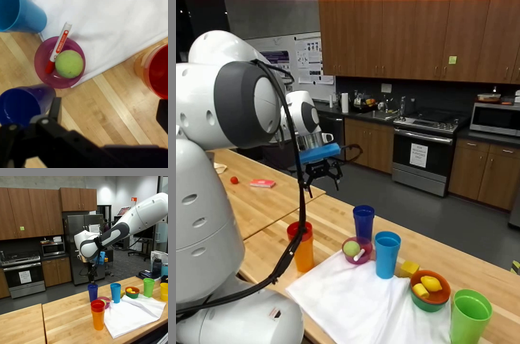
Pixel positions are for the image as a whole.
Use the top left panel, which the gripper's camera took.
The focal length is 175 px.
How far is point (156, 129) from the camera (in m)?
0.44
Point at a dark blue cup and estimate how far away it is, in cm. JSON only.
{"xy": [18, 106], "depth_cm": 35.7}
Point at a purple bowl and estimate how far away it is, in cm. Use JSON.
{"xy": [40, 60], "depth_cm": 41.7}
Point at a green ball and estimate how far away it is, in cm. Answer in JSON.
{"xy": [69, 64], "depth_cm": 37.5}
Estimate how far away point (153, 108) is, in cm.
43.3
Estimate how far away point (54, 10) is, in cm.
42.7
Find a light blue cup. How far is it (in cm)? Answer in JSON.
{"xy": [33, 16], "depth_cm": 35.4}
